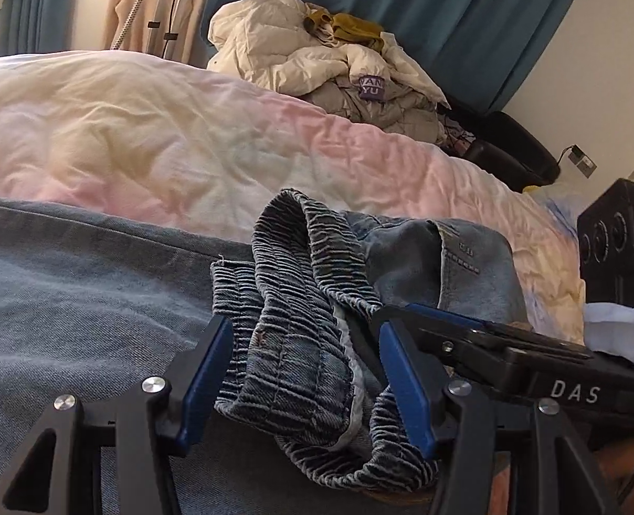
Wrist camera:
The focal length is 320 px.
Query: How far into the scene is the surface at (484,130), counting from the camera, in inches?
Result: Looks like 63.6 inches.
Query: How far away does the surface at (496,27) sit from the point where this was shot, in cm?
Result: Somewhere near 118.8 centimeters.
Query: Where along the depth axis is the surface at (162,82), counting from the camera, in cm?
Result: About 31.3 centimeters from the camera.
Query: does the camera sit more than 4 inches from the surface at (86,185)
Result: yes
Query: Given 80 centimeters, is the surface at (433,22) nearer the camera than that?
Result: no
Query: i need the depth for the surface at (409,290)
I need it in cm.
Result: The depth is 24.2 centimeters.
